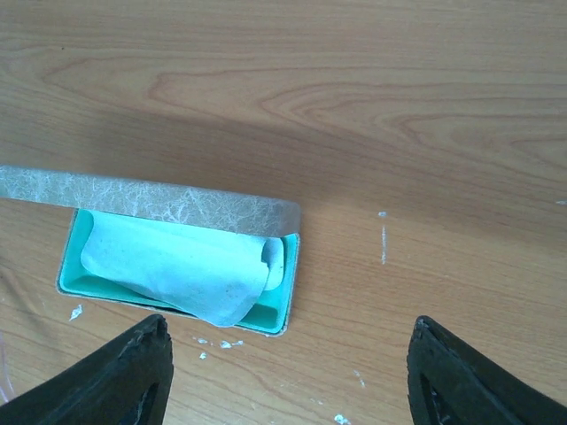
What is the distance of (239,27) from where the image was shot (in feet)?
0.881

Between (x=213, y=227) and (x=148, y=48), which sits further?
(x=148, y=48)

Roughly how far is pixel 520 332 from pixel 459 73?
164 millimetres

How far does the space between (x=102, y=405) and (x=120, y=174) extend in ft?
0.746

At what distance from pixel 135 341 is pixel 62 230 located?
23.0 cm

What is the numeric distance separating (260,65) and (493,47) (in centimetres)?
16.0

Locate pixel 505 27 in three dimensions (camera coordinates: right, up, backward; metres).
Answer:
(0.149, 0.123, -0.229)

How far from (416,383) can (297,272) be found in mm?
135

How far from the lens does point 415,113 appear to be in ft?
0.751

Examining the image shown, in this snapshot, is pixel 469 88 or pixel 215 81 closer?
pixel 469 88

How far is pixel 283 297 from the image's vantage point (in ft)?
0.694

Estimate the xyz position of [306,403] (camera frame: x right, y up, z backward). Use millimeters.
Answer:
(14, -115, -205)

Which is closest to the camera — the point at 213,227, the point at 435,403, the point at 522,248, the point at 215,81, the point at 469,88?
the point at 435,403

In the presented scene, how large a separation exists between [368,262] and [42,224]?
0.246m

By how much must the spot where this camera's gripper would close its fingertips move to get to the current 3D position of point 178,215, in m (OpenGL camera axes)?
(-0.049, 0.030, -0.061)

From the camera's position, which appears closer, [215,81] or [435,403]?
[435,403]

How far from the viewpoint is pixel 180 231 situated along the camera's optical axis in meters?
0.225

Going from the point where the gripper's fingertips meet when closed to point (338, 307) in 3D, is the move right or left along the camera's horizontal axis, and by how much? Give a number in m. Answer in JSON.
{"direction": "right", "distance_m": 0.033}

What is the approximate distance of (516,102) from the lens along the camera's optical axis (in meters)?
0.218

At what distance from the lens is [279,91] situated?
9.88 inches

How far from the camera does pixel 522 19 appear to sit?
228 mm

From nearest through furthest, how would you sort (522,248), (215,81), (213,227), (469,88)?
(213,227), (522,248), (469,88), (215,81)

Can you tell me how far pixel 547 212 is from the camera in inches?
7.94

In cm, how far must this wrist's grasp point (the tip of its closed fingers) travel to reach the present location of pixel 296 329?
12.7

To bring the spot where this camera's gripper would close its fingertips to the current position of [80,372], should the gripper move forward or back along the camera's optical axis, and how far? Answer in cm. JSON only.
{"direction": "back", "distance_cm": 3.3}

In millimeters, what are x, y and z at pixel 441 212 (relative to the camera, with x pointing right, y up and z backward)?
(98, -1, -213)

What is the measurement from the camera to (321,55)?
0.250m
